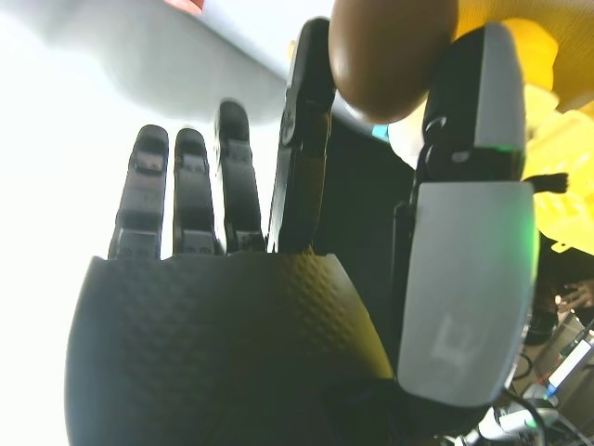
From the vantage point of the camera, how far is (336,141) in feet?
2.460

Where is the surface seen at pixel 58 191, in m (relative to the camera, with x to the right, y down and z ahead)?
(-0.225, -0.045, 0.267)

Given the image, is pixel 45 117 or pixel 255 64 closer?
pixel 45 117

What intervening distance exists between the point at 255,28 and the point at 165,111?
129 millimetres

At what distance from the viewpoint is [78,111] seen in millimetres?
249

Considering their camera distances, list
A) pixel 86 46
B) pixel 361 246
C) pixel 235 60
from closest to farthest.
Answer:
pixel 86 46, pixel 235 60, pixel 361 246

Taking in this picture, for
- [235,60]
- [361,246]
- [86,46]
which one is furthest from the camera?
[361,246]

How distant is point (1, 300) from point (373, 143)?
0.752 metres

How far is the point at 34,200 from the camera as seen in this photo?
25.4 centimetres

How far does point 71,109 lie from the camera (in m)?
0.244

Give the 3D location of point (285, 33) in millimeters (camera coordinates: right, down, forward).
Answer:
(-11, -182, 256)

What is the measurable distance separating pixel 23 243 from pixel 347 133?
2.237ft

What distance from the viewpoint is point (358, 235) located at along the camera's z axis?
28.70 inches

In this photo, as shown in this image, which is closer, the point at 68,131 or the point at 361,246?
the point at 68,131

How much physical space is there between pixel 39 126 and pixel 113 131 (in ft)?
0.202

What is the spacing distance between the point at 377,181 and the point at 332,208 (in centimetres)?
13.4

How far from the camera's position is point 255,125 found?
44.1 cm

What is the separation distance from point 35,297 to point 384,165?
71.7 centimetres

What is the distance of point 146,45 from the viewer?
0.265 m

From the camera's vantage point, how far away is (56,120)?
0.239 metres

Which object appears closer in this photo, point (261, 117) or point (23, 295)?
point (23, 295)

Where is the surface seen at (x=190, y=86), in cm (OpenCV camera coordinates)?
(-12.1, -17.1, 32.7)

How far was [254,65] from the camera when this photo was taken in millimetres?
385
